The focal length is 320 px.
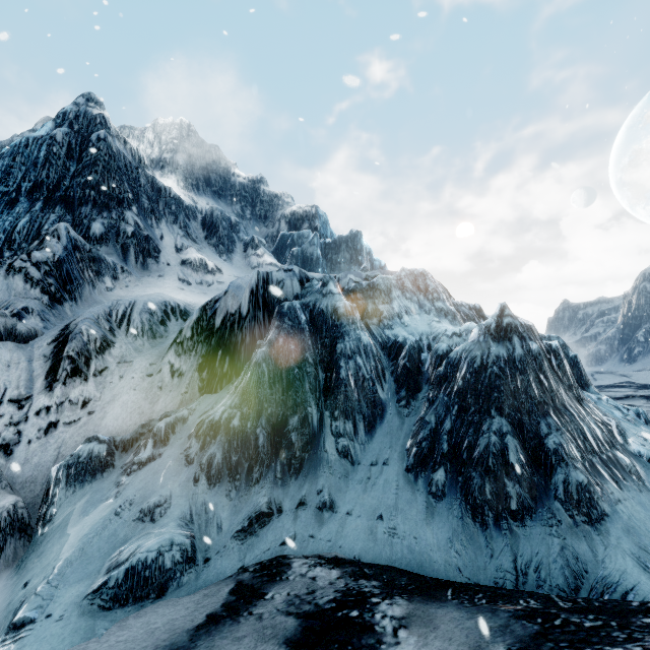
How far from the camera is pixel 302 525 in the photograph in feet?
13.6

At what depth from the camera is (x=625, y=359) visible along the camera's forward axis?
63.0 meters

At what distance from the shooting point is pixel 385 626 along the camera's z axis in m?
2.31

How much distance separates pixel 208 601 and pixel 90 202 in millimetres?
18685

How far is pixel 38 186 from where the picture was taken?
15453 millimetres

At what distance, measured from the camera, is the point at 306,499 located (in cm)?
444

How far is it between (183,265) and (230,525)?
1558 cm

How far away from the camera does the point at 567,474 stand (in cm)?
374

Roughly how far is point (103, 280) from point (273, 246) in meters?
17.6

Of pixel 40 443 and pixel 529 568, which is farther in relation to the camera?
pixel 40 443

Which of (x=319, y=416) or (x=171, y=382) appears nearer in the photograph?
(x=319, y=416)

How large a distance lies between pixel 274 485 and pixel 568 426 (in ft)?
13.3

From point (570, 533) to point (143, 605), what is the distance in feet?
14.6

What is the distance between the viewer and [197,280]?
55.4 ft

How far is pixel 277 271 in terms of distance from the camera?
8.05 meters

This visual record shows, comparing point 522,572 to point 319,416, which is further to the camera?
point 319,416

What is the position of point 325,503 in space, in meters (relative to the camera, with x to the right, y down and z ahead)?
(0.01, 2.38, 4.34)

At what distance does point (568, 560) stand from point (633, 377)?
58.1 metres

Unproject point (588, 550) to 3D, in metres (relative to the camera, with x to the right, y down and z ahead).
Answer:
(2.61, 2.24, 3.22)

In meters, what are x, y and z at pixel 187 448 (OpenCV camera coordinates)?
(-2.25, 2.02, 5.32)

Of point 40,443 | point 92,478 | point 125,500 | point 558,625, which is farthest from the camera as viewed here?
point 40,443

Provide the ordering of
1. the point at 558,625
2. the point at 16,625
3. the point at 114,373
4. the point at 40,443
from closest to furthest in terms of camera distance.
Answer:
the point at 558,625, the point at 16,625, the point at 40,443, the point at 114,373

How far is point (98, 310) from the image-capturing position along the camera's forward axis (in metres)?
7.97
